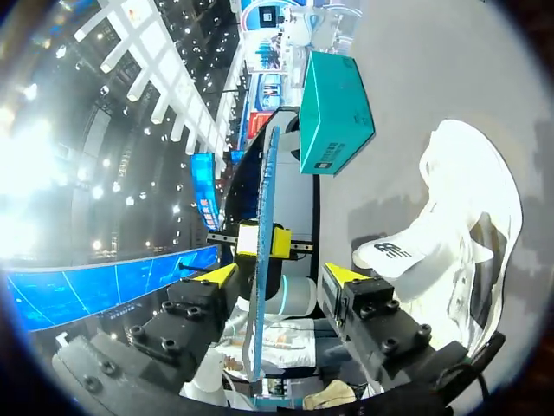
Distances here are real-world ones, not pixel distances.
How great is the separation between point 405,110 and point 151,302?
6.908 m

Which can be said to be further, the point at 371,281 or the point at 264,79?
the point at 264,79

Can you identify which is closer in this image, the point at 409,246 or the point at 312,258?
the point at 409,246

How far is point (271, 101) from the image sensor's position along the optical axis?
6743mm

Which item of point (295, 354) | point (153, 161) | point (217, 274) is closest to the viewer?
point (217, 274)

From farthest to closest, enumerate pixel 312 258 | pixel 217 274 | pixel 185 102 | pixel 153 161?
1. pixel 185 102
2. pixel 153 161
3. pixel 312 258
4. pixel 217 274

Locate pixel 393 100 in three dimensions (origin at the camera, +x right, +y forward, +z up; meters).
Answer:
(0.227, 0.281, 0.199)

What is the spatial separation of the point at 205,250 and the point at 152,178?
3.286 metres

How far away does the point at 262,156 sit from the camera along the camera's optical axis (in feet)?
9.060

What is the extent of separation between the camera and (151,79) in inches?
137.53

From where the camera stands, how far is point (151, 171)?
4514mm

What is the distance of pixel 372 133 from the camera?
1.264ft

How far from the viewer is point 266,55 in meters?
5.243

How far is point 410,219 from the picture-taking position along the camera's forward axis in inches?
10.05

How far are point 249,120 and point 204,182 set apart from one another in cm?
303.7

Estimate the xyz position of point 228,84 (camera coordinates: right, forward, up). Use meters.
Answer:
(-2.308, 6.761, 5.086)

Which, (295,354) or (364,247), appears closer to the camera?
(364,247)

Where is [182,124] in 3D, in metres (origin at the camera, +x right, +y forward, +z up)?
(-3.554, 5.528, 2.698)

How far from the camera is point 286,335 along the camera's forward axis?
2.860 ft

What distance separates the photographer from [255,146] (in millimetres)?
2765

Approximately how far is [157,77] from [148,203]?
3.916 metres

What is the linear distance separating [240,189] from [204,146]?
5.160m

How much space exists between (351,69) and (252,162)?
7.975ft
